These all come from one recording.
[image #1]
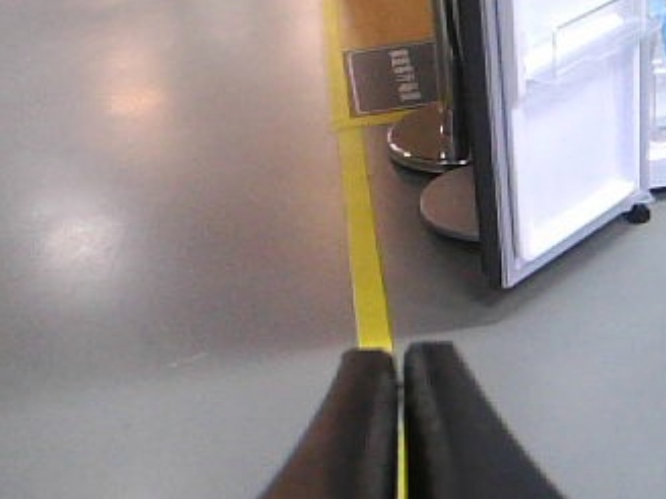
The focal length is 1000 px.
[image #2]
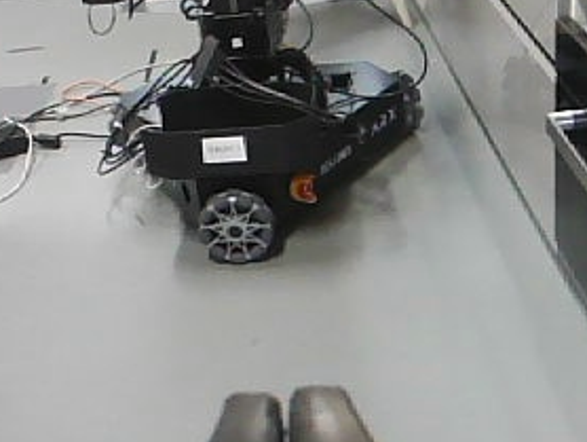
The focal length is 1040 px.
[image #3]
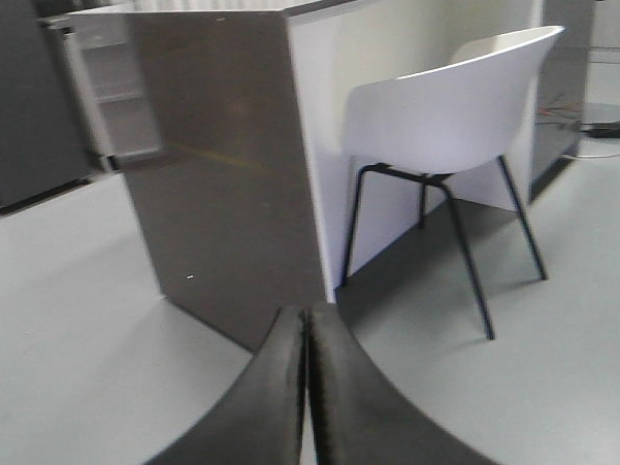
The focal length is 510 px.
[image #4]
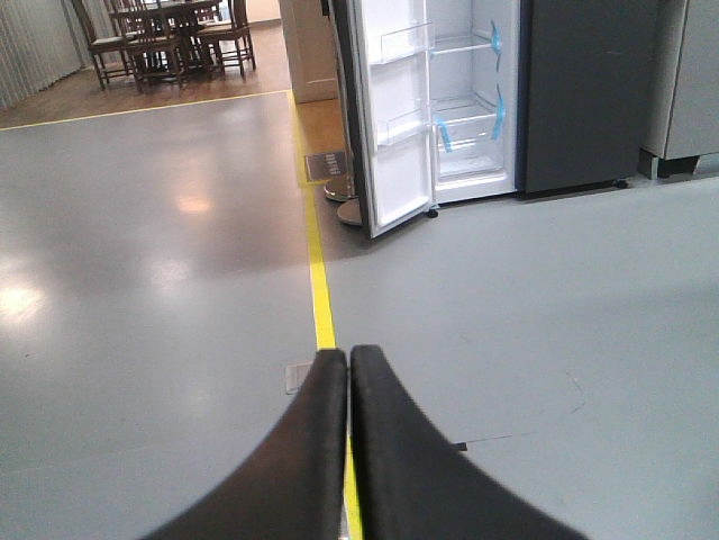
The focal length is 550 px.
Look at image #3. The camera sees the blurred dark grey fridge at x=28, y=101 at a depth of 2.47 m.
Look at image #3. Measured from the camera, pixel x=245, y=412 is 0.08 m away.
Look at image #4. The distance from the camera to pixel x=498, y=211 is 2.25 m.
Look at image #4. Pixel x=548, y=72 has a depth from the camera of 2.08 m.
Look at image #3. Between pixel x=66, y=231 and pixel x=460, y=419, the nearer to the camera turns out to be pixel x=460, y=419.
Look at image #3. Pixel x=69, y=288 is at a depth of 1.90 m.
